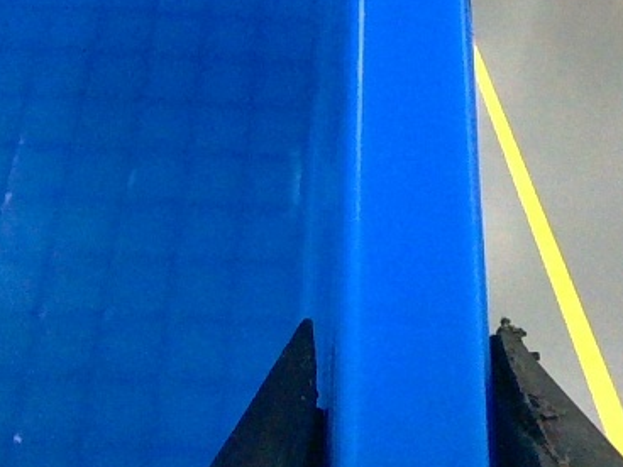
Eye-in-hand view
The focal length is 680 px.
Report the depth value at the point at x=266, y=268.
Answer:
24 cm.
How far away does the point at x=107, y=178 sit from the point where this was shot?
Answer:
25 cm.
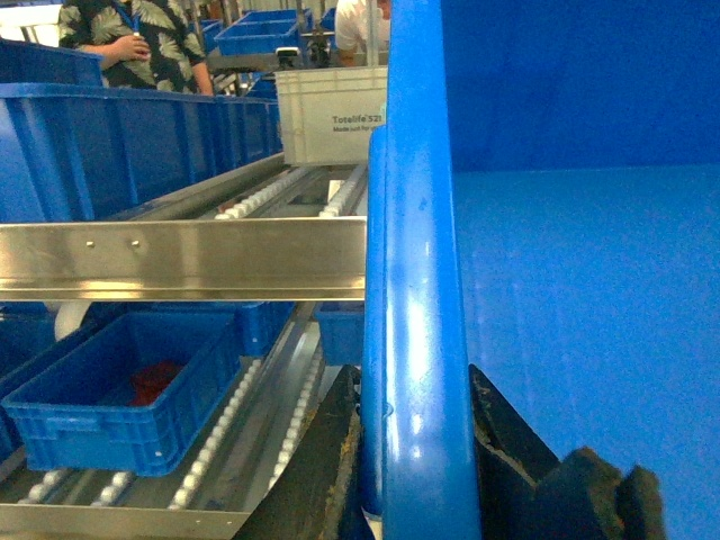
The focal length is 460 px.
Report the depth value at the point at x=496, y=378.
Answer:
23 cm.
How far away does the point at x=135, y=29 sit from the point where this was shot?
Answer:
193 cm.
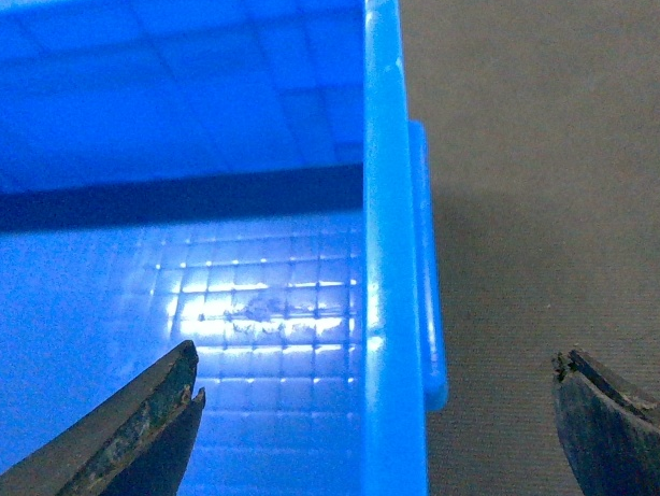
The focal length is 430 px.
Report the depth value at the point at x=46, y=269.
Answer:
36 cm.
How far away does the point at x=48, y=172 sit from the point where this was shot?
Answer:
37 cm.
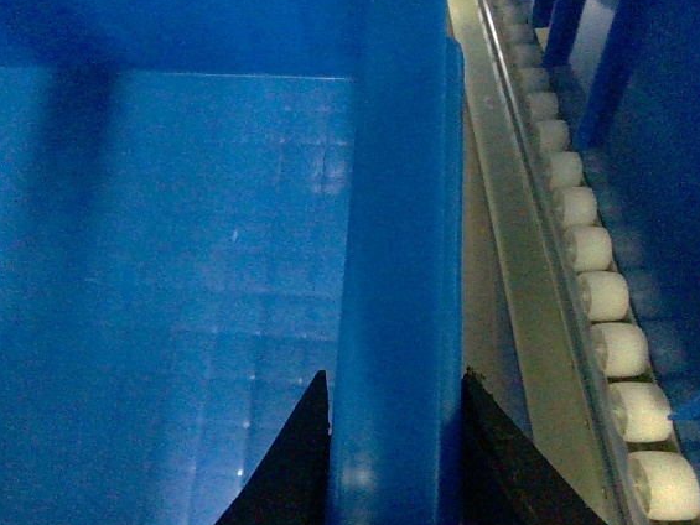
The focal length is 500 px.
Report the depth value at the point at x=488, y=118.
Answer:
43 cm.
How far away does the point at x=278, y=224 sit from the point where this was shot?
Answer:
25 cm.
